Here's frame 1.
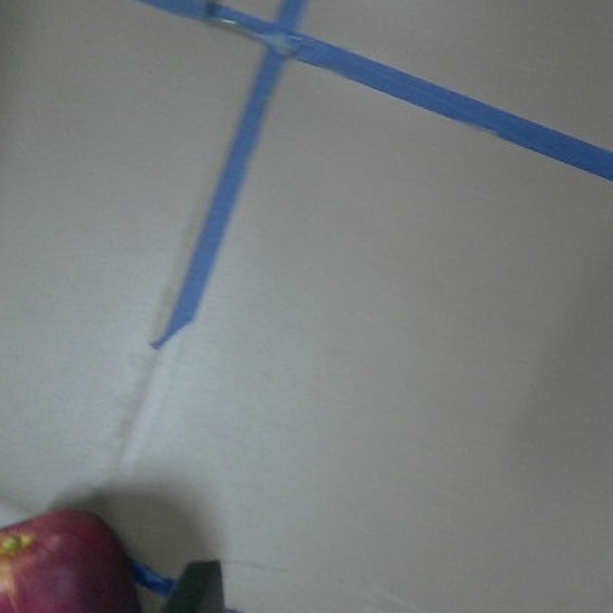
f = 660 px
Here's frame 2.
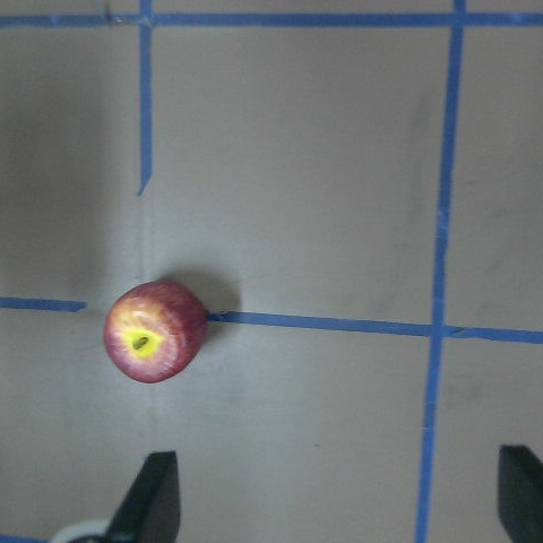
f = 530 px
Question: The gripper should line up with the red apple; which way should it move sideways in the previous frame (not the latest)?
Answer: left

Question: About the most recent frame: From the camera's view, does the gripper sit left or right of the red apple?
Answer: right

